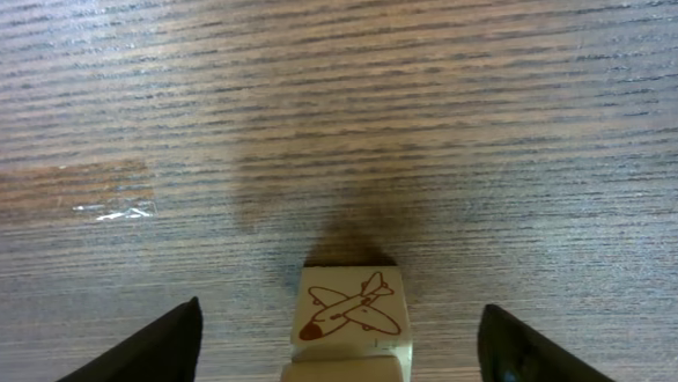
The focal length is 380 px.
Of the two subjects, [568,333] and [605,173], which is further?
[568,333]

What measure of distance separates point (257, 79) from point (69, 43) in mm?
45

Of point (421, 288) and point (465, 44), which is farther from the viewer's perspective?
point (421, 288)

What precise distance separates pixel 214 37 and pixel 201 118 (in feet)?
0.067

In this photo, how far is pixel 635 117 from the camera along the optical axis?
0.092m

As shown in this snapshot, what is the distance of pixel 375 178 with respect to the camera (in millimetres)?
103

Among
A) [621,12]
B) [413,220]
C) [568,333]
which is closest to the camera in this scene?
[621,12]

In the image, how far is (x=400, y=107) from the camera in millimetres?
93

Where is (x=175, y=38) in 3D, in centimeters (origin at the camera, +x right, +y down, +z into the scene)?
(-3.8, -3.6, 8.6)

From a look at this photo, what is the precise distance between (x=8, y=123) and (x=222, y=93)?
0.059 metres

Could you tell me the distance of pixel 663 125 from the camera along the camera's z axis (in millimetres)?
93

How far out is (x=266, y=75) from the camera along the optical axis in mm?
90

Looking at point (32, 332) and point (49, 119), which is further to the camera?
point (32, 332)

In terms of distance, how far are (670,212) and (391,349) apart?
0.291 ft

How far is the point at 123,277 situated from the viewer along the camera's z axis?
0.401 feet

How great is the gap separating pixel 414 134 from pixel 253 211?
1.97 inches

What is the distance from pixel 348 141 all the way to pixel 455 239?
44 millimetres

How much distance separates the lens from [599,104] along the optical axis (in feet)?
0.299

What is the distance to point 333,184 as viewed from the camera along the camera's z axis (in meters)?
0.104

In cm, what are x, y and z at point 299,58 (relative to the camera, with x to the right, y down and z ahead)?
(-0.9, -3.1, 8.8)

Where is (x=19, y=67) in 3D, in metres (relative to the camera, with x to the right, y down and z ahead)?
(-0.078, -0.030, 0.091)

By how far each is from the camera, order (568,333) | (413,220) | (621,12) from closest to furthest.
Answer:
(621,12) → (413,220) → (568,333)

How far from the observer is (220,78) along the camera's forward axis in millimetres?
90
